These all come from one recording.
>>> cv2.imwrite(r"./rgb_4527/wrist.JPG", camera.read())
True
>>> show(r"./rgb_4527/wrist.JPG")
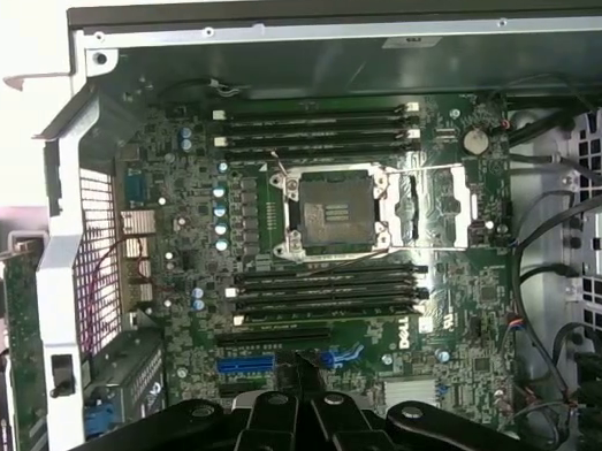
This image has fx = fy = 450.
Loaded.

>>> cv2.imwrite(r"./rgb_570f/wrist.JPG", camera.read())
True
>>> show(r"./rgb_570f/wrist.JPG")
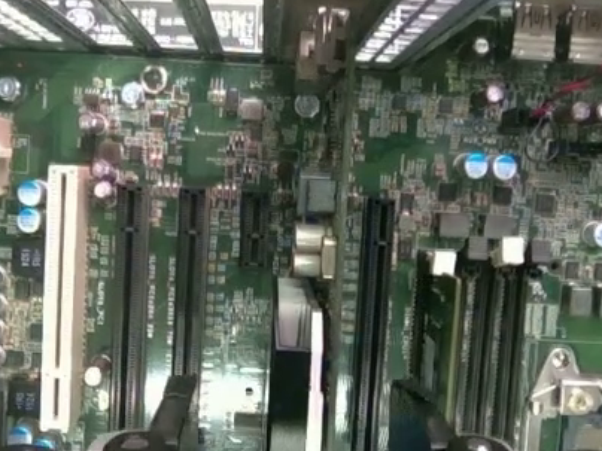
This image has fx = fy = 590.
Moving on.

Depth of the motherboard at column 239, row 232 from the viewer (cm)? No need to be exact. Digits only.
20

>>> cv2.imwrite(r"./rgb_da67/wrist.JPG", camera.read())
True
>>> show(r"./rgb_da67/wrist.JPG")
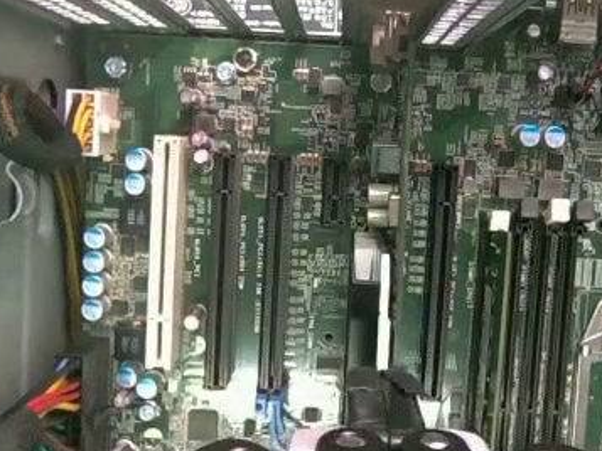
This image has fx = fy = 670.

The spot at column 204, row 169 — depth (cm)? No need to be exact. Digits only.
25

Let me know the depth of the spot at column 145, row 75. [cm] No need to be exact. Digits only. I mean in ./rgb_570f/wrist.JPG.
19

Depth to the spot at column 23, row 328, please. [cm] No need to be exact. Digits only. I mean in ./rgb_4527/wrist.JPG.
29

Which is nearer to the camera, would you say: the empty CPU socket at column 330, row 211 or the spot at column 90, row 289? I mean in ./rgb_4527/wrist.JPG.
spot at column 90, row 289

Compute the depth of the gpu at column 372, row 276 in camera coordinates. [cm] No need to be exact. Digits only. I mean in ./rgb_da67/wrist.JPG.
19

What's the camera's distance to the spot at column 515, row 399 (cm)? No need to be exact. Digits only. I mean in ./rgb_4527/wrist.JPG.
38

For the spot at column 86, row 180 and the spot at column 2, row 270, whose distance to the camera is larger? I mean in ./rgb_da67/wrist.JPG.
spot at column 86, row 180

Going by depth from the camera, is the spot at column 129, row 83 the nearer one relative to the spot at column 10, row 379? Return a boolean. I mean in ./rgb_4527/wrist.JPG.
true

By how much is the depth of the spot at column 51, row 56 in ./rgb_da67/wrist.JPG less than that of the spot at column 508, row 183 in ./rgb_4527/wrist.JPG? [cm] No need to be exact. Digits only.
14

